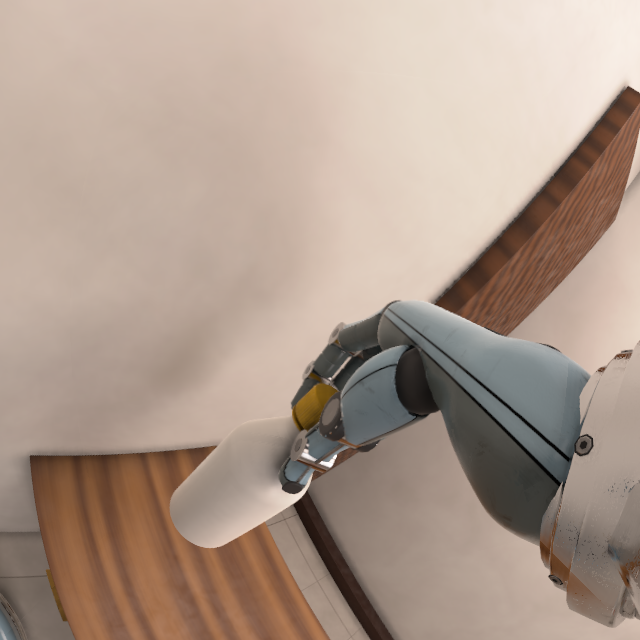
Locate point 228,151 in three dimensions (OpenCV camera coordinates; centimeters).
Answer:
(-6.1, -11.3, 18.6)

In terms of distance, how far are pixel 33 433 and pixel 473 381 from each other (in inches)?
19.43

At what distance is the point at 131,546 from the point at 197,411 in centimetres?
25.0

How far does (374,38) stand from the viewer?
0.156 meters

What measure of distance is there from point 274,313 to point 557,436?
0.318 metres

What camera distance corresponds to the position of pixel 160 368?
1.062ft

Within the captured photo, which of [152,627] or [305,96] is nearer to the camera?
[305,96]

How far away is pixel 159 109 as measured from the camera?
0.465 ft

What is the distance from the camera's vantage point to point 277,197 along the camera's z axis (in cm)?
23.5

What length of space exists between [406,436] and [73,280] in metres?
1.230

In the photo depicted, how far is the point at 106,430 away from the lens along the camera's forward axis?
0.363 metres

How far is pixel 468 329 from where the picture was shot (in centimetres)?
9.3

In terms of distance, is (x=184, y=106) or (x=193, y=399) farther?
(x=193, y=399)

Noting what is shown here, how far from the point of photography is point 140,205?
183mm

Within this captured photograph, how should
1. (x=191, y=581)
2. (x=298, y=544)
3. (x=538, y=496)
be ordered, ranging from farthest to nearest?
1. (x=298, y=544)
2. (x=191, y=581)
3. (x=538, y=496)

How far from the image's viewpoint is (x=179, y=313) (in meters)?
0.278

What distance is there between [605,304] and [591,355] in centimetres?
17.7

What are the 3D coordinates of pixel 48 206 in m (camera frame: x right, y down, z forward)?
(-0.175, -0.073, 0.143)

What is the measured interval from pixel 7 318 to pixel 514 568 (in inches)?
58.42

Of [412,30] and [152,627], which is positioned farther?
[152,627]

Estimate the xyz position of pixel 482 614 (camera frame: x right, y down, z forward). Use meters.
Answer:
(0.667, 1.209, 0.779)

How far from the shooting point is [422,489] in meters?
1.095

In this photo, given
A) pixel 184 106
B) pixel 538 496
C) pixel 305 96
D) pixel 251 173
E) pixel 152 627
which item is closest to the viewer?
pixel 538 496
